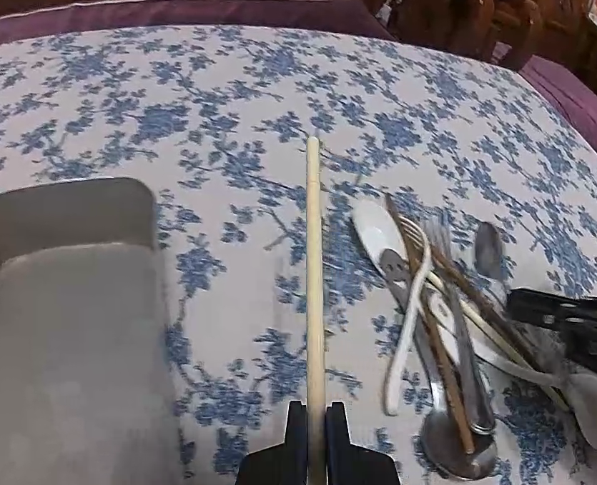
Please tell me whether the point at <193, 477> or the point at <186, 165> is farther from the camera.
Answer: The point at <186, 165> sits farther back.
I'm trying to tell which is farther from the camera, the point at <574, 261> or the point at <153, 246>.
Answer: The point at <574, 261>, I'd say.
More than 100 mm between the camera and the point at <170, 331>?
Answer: yes
